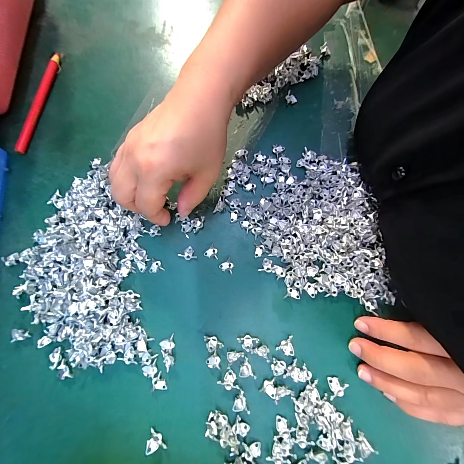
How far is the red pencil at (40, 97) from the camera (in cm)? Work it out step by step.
Opposite edges: (59, 53), (18, 153)
True size across the line of sight ~ 12.8 cm
Apparent size = sqrt((59 - 18)**2 + (153 - 53)**2) = 108 px
Focal length ~ 230 px
Distance from the camera = focal length * true size / apparent size = 230 * 12.8 / 108 = 27.3 cm
